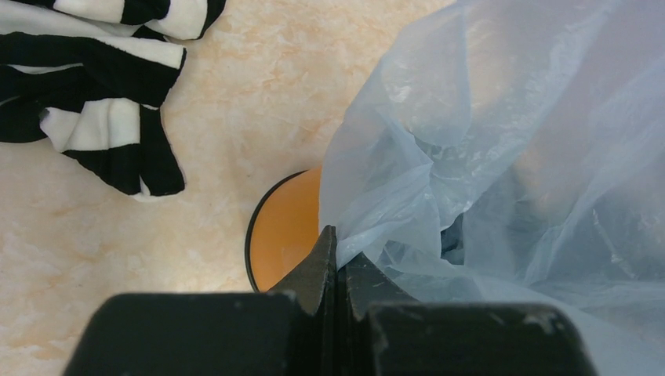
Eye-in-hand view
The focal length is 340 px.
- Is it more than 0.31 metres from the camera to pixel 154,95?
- yes
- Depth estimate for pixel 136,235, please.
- approx. 0.398 metres
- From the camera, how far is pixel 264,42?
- approx. 0.507 metres
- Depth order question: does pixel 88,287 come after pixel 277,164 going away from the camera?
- no
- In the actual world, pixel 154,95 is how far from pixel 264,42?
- approx. 0.190 metres
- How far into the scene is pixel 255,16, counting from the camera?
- approx. 0.506 metres
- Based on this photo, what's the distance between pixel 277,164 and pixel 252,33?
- approx. 0.201 metres
